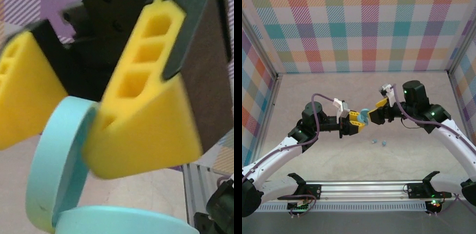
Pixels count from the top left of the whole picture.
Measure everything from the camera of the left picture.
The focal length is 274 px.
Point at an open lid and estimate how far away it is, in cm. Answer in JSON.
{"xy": [60, 162], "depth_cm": 7.2}
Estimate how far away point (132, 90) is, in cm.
9.1
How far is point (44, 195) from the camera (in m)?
0.07
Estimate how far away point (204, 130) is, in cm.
9.3
